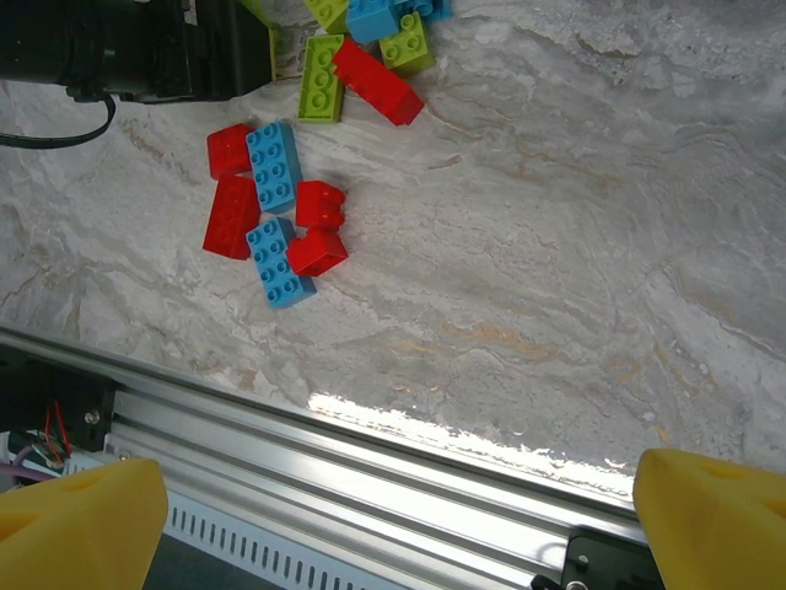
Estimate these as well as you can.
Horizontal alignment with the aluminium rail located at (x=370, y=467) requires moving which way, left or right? left
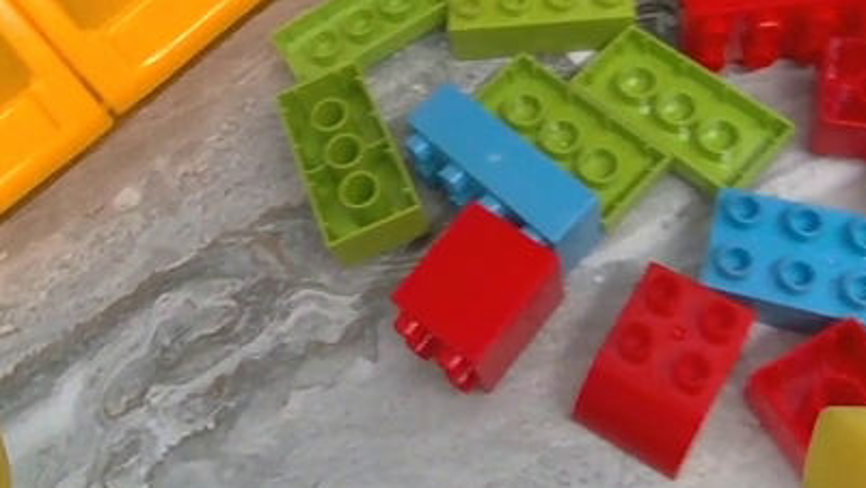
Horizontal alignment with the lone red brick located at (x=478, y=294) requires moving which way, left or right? right
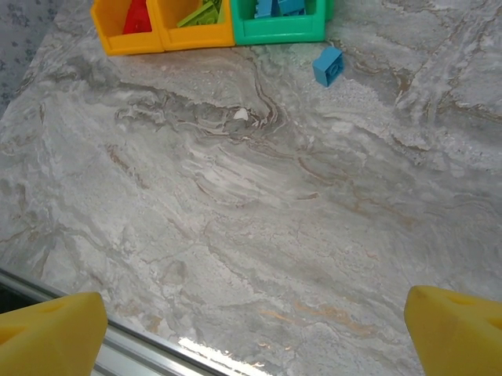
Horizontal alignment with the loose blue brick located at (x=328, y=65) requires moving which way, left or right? right
